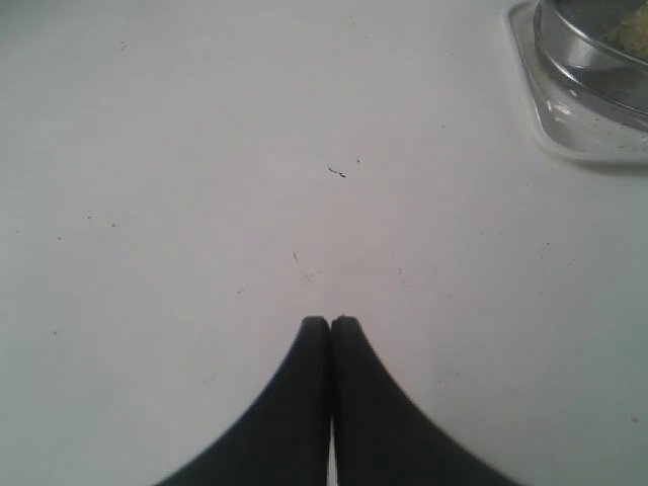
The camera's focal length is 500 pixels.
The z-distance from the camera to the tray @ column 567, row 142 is 0.311 meters.
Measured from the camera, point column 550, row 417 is 0.202 meters away.
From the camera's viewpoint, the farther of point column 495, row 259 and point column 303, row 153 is point column 303, row 153.
